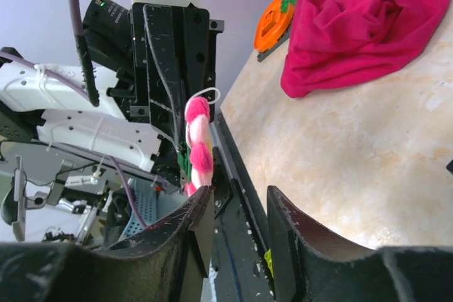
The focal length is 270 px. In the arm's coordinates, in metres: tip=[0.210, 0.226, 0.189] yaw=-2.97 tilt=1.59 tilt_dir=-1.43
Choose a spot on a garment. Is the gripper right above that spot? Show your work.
Garment: pixel (358, 38)
Spot straight below the gripper: (409, 261)
Offset right in the picture ≈ 0.066 m, after correcting for the viewing angle (in raw pixels, the point is left of the landing spot)
Offset up in the picture ≈ 0.224 m
Picture right, in the arm's axes = (cos(yaw), sin(yaw)) = (cos(-2.97), sin(-2.97)) = (-0.985, -0.171)
Picture up, in the arm's axes = (-sin(yaw), cos(yaw)) = (0.171, -0.985)
Move = offset right × picture right + offset up × picture up = 0.066 × (-0.985, -0.171) + 0.224 × (0.171, -0.985) = (-0.027, -0.232) m
Goal = tip + move = (0.210, 0.226) + (-0.027, -0.232) = (0.183, -0.006) m
Length of the move = √((-0.027)² + (-0.232)²) = 0.234 m
Lined up (within 0.02 m)? 0.234 ≥ 0.02, so no
